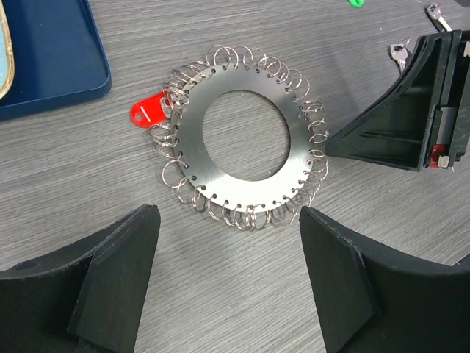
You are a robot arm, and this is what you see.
I'd like to know the width of the red-tagged key at pixel (147,113).

1.0 inches

distance from camera to the red-tagged key at pixel (147,113)?

9.3 inches

i need the depth for the silver key at pixel (433,14)

15.2 inches

